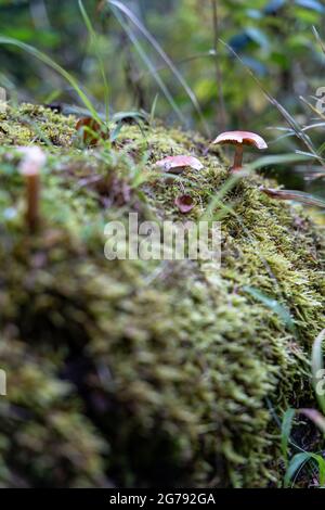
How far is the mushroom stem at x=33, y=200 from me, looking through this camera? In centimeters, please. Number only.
34.4
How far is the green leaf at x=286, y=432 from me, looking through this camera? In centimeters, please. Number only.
39.4
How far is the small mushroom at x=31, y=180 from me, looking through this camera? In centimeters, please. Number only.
33.9
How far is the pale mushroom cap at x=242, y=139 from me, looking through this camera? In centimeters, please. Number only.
51.3
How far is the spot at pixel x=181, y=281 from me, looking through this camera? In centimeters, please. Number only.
39.7
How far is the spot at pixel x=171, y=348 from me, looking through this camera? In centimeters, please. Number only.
36.1
